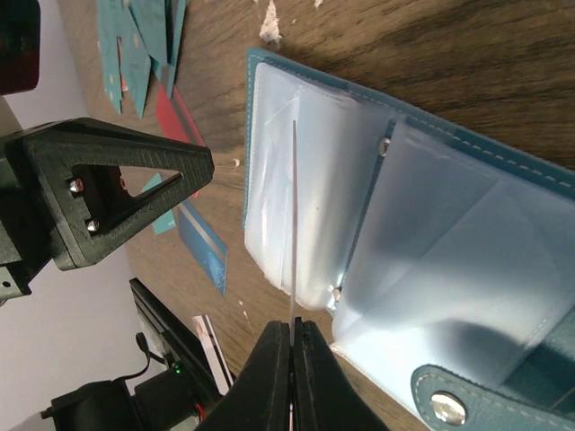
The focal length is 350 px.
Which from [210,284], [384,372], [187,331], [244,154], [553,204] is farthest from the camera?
[187,331]

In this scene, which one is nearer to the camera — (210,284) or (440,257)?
(440,257)

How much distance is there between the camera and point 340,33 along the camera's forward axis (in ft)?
0.402

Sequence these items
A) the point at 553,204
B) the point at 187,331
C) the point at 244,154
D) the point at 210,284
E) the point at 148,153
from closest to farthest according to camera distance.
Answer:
the point at 553,204 < the point at 148,153 < the point at 244,154 < the point at 210,284 < the point at 187,331

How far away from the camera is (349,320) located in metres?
0.141

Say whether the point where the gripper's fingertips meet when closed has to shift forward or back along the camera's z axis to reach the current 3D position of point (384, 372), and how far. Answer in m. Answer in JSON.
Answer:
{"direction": "forward", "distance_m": 0.035}

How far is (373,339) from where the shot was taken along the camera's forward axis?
5.20 inches

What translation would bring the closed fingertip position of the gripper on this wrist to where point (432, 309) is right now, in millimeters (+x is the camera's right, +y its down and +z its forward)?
(44, -5, 13)

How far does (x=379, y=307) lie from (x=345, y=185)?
1.79 inches

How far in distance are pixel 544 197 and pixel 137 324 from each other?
0.751m

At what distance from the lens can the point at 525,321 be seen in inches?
3.45

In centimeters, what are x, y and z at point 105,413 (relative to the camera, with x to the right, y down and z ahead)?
(-18.6, 20.5, 35.9)

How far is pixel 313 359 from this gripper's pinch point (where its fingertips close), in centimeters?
2.5

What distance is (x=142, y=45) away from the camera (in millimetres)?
263

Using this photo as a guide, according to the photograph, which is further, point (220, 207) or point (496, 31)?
point (220, 207)

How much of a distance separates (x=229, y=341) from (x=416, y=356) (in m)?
0.220

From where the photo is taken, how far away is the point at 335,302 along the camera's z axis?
0.160 m

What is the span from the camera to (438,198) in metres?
0.098

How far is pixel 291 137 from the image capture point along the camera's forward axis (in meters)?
0.137

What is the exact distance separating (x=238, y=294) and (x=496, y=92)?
0.701 ft

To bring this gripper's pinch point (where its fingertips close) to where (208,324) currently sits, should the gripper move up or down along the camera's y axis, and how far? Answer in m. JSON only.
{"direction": "down", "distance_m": 0.070}

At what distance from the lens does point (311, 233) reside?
14.4 centimetres

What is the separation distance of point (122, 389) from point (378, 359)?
0.375 meters

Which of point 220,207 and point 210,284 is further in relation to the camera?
point 210,284

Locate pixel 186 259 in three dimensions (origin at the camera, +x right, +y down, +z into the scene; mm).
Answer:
(-96, 43, 339)

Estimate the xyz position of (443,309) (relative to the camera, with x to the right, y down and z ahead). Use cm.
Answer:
(4.7, 2.8, 10.5)

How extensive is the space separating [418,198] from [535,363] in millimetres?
52
